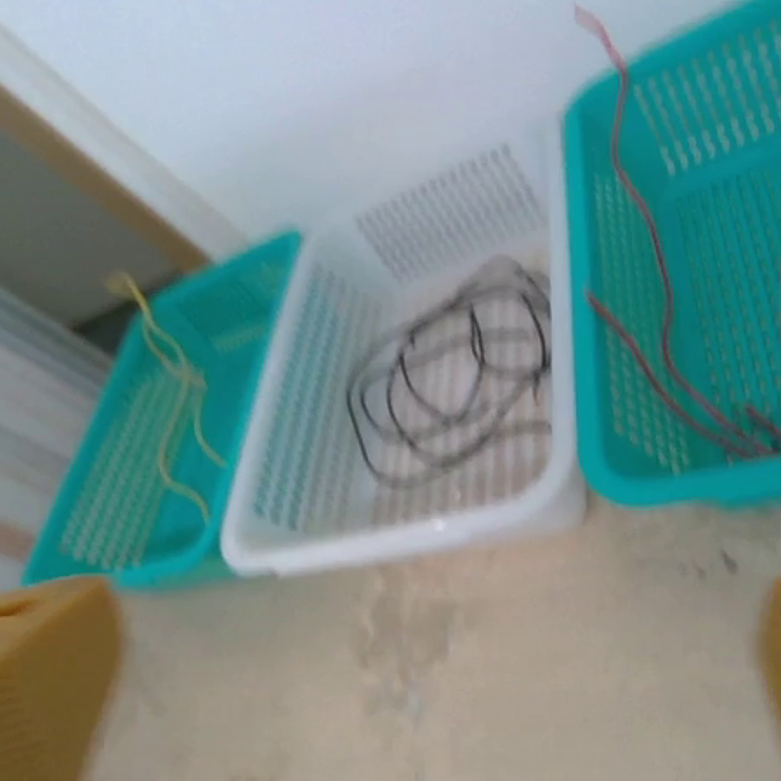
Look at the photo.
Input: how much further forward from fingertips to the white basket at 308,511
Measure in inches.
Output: Still 13.4 in.
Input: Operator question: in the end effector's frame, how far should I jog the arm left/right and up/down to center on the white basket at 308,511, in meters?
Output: Go 0.100 m left and 0.263 m down.
